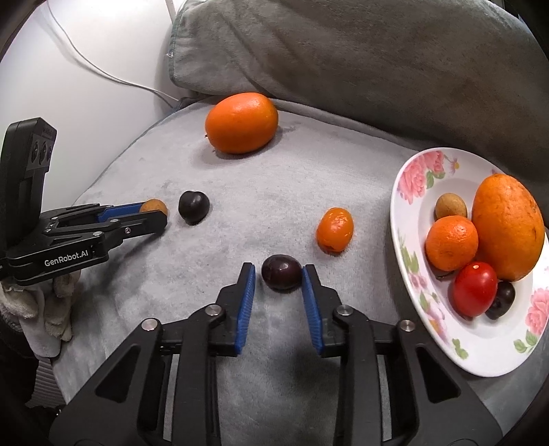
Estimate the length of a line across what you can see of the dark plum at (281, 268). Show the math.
Physical size ≈ 2.2 cm
Edges: (281, 254), (281, 291)
Size in the image = 291 − 254 = 37 px
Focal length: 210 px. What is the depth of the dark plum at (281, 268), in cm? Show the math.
Distance = focal length × physical size / size in the image = 210 × 2.2 / 37 = 12.5 cm
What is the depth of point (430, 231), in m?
0.106
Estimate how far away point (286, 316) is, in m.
0.112
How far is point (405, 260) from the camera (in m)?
0.089
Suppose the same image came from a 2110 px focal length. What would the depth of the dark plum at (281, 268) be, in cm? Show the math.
Distance = focal length × physical size / size in the image = 2110 × 2.2 / 37 = 125.5 cm
